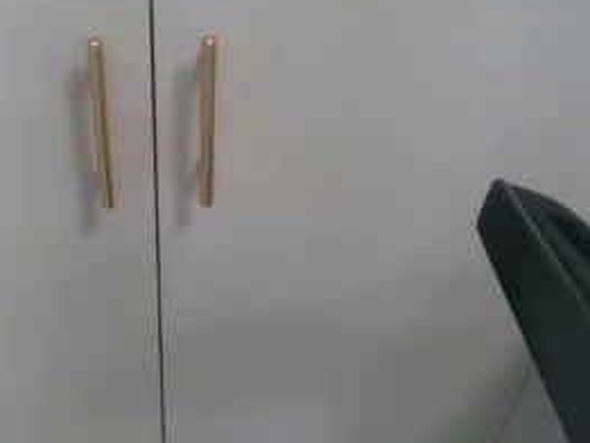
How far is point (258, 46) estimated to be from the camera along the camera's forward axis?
51.5 cm

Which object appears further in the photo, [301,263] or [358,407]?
[358,407]

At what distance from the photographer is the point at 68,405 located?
2.421 ft

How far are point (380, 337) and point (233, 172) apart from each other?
0.837 ft

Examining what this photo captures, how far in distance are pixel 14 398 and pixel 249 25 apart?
18.08 inches

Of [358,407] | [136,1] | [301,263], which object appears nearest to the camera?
[136,1]

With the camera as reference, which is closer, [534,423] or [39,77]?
[39,77]

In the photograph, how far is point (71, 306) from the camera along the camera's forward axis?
64.5cm

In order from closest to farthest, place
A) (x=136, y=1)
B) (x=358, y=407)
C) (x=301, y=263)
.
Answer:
1. (x=136, y=1)
2. (x=301, y=263)
3. (x=358, y=407)

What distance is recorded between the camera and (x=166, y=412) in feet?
2.526

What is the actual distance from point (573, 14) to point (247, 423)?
0.508 meters

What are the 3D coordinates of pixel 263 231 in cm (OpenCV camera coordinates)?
(-2.9, 0.9, 62.7)

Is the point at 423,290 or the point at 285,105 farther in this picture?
the point at 423,290

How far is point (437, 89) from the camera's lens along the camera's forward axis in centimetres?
56.4

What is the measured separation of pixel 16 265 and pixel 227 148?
0.699ft

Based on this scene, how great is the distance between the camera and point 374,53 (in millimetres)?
535

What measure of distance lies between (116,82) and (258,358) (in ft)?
1.097

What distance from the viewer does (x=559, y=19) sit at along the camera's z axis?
545 mm

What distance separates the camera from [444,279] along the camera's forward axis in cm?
69.7

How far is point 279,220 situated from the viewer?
62.0cm

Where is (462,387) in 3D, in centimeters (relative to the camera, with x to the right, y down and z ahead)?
(17.1, 17.6, 81.1)

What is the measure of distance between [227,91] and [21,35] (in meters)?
0.150

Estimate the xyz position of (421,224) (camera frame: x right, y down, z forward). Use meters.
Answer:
(0.103, 0.004, 0.649)
